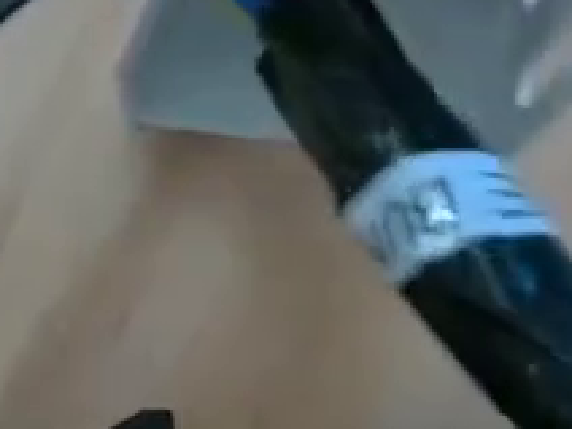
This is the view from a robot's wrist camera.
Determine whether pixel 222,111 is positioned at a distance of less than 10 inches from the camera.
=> Yes.
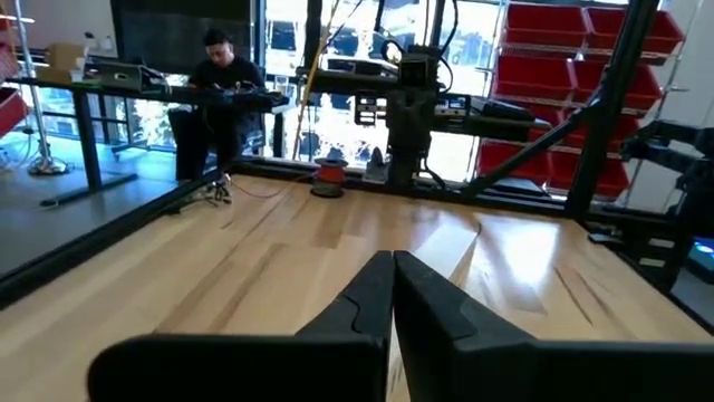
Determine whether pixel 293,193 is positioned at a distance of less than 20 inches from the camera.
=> No.
